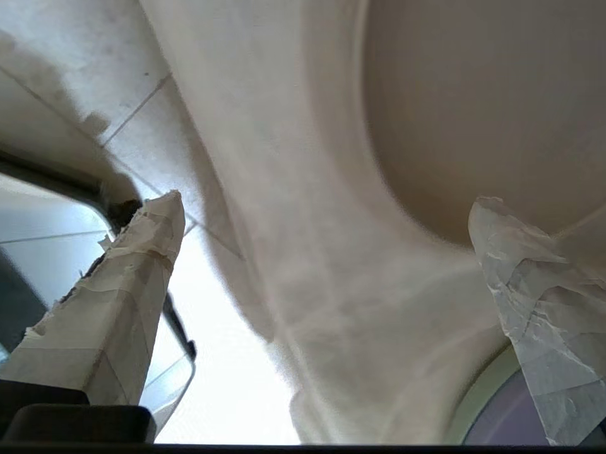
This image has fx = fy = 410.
Does pixel (x=343, y=299) appear deeper in the image than pixel (x=367, y=203)? Write 1 for yes and 0 for no.
Answer: 1
Pixel (x=197, y=176) and the plate at (x=490, y=107): which one is nearer to the camera?
Answer: The plate at (x=490, y=107)
I want to know how far pixel (x=2, y=87) is from the camera.
Answer: 0.506 m
Is it pixel (x=16, y=316) or pixel (x=297, y=147) that's farther from the camera?
Answer: Pixel (x=16, y=316)
